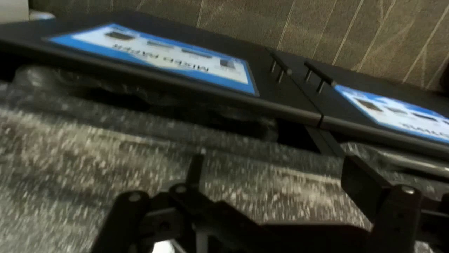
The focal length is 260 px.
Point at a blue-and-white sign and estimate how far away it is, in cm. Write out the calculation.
Position in the image: (111, 40)
Edge pixels: (77, 31), (251, 76)
Size in pixels = √((251 − 77)² + (76 − 31)²) = 180 px
Actual size ≈ 28.6 cm
Distance from the camera = focal length × actual size / size in pixels = 260 × 28.6 / 180 = 41.3 cm
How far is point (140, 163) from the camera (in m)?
0.178
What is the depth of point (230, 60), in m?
0.518
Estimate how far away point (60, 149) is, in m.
0.172
